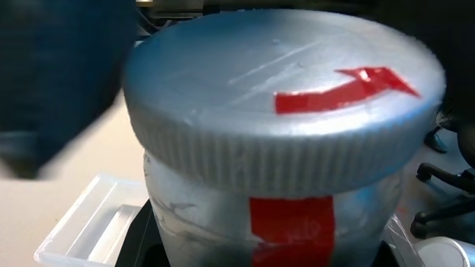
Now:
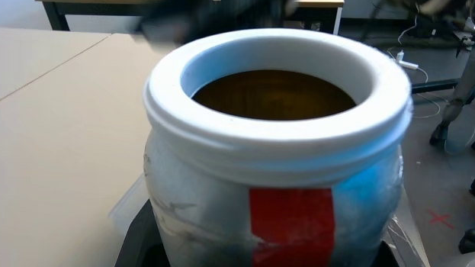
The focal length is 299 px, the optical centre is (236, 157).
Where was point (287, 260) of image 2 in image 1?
on the gripper
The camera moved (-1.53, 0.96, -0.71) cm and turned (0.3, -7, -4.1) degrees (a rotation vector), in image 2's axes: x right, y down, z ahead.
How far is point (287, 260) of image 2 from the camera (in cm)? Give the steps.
Match in image 1: it moves with the camera, so can't triangulate
Estimated depth ≈ 6.1 cm
